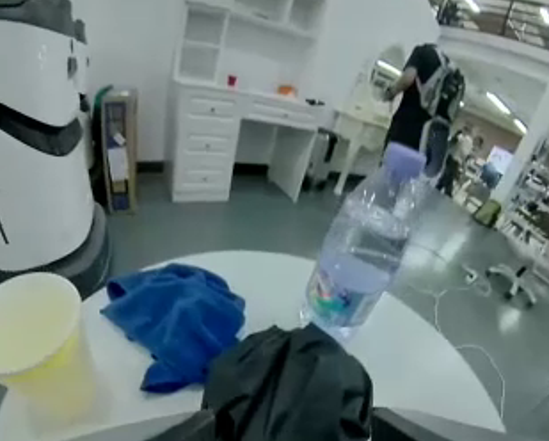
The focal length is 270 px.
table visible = 1
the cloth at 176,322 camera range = 205 mm
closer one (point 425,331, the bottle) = The bottle
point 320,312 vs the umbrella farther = Not in the image
